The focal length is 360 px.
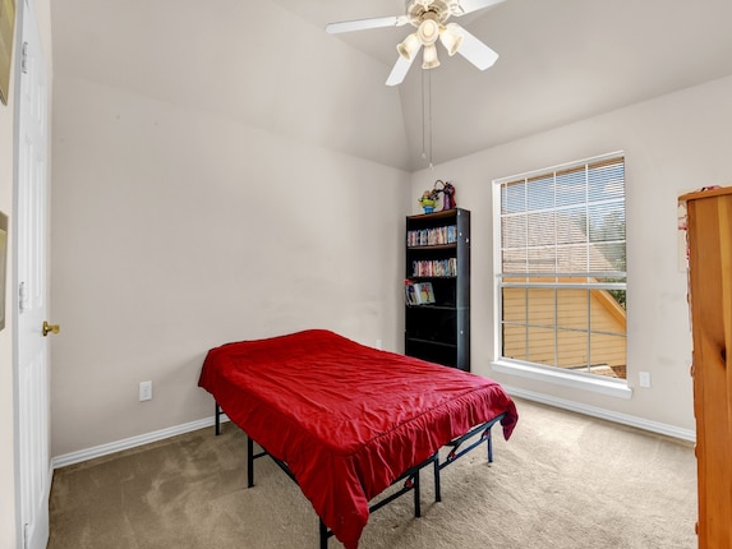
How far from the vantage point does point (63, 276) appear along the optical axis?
7.43ft

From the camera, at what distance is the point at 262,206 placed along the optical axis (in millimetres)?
3139

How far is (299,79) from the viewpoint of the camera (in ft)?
9.89

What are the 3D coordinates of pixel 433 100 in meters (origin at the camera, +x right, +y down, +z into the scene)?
(0.67, -1.74, 3.51)

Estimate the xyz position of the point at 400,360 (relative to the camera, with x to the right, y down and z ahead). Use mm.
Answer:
(253, 633, 2638)

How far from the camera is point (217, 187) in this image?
2879mm

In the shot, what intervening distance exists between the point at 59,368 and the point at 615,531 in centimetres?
321

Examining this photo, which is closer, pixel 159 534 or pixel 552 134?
pixel 159 534

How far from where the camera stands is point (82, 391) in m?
2.33

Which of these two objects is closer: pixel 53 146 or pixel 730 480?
pixel 730 480

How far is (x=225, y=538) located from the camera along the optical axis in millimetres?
1656

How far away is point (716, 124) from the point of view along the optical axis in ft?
7.93

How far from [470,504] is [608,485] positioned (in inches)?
33.6

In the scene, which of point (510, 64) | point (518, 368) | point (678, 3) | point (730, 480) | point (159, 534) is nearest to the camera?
point (730, 480)

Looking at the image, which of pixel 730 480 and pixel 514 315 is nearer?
pixel 730 480

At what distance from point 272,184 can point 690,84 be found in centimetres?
326

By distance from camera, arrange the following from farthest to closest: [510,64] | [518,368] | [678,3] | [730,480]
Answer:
[518,368], [510,64], [678,3], [730,480]

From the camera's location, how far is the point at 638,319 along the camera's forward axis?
9.13ft

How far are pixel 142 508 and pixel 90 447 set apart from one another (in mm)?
810

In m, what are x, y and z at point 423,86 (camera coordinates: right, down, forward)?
(0.56, -1.84, 3.44)

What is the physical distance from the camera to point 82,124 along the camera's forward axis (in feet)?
7.60

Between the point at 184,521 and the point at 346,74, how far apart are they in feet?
11.3

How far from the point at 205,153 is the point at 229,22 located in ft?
3.08
